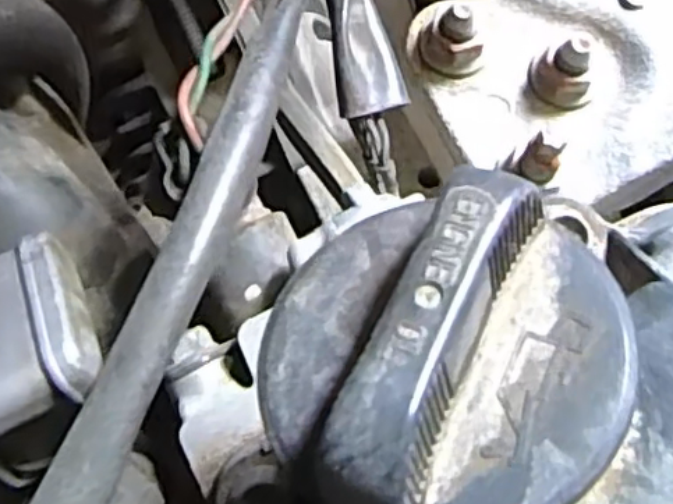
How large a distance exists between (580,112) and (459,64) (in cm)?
3.4

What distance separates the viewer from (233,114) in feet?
0.48

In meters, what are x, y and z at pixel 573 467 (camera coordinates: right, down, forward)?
(0.027, 0.025, 0.091)

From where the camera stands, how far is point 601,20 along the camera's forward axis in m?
0.22

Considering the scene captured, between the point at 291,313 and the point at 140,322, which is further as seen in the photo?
the point at 140,322

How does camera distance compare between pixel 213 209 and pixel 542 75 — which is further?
pixel 542 75

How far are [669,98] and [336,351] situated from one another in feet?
0.47

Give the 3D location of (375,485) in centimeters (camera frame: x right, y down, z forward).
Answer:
(0.4, 2.4, 8.3)

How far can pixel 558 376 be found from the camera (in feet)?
0.32

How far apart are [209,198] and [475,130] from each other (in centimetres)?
9.8

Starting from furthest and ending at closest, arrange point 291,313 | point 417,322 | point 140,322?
point 140,322 → point 291,313 → point 417,322

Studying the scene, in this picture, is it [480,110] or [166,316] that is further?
[480,110]

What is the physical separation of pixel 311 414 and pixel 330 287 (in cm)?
1.8

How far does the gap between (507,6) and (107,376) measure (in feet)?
0.50

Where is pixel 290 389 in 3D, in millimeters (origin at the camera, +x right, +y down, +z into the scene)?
(-6, 17, 103)

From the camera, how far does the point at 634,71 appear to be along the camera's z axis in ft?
0.70

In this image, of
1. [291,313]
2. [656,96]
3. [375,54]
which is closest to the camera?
[291,313]

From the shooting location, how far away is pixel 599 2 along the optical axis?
21.8 centimetres

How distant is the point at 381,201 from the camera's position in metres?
0.17

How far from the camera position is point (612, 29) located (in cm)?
21.6

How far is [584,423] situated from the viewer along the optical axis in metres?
0.09

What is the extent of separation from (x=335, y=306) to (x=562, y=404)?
0.03 metres

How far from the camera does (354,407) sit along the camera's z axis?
0.09 metres
